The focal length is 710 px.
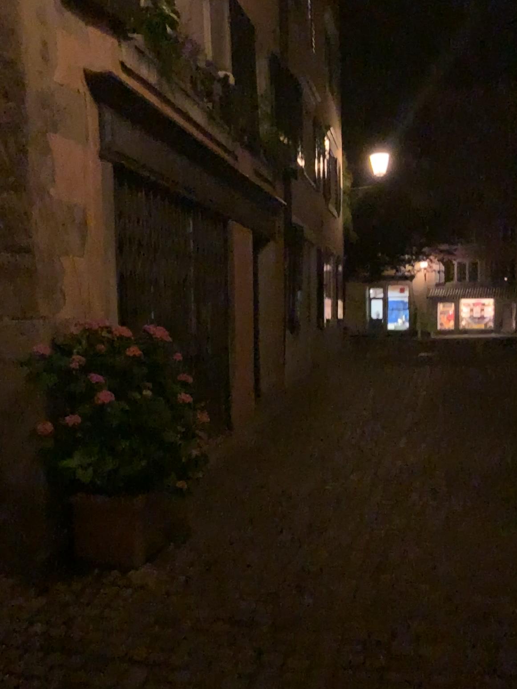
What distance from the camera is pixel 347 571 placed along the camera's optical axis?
3.69 m

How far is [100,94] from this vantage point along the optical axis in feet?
14.0

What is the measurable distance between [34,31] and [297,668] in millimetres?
3345

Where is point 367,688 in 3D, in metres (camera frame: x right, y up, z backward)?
(0.41, -1.28, -2.64)

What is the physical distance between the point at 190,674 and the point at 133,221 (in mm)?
2995

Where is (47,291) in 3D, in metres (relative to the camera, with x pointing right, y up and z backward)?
(-1.12, 0.28, -3.80)

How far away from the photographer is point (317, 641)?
3.00 m

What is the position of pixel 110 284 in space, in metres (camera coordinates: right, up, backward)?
(-0.92, 0.37, -4.44)

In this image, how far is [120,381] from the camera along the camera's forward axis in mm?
3871

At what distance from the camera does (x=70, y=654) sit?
9.63 feet

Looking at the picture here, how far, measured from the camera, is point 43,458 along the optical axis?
364cm

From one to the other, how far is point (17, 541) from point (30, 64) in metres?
2.48

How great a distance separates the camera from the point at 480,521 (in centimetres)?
429

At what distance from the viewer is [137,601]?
3396 mm

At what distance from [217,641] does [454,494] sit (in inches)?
93.8

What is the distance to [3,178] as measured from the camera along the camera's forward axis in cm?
366

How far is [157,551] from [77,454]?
78cm

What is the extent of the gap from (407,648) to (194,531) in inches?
68.3
